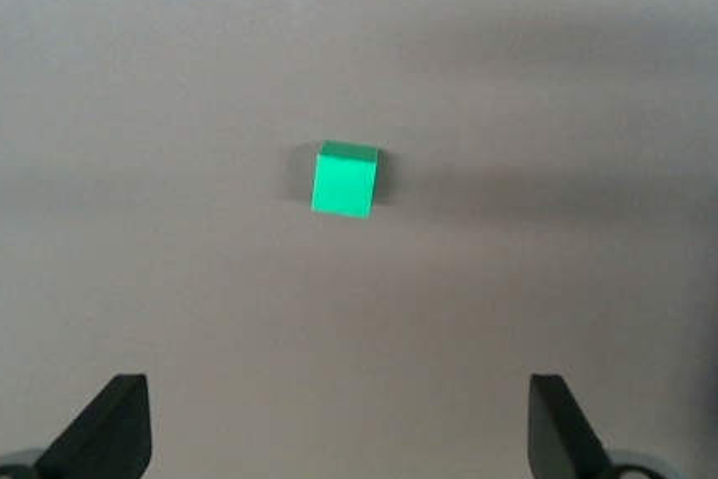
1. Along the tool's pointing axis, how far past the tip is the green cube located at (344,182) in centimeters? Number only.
22
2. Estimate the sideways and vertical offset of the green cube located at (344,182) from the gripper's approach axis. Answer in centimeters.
left: 1, up: 4
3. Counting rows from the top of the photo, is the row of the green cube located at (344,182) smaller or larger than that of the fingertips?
smaller
